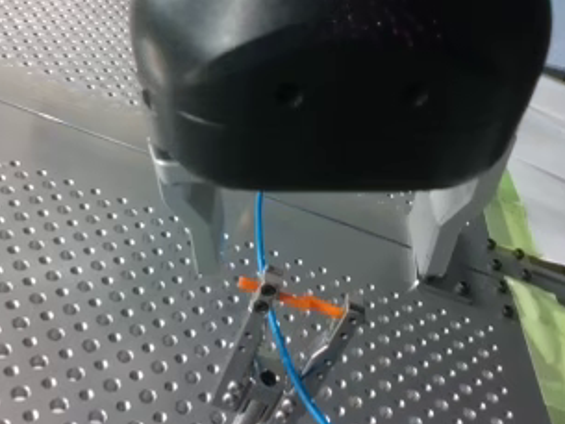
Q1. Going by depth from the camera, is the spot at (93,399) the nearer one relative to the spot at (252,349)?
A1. no

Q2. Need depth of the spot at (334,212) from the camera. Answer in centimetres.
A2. ~49.7 cm

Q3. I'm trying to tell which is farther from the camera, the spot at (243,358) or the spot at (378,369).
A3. the spot at (378,369)

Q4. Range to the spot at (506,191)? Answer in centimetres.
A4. ~63.5 cm

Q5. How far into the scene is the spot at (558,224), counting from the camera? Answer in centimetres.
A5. ~61.8 cm

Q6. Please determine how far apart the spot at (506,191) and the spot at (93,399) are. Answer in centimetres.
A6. ~50.5 cm

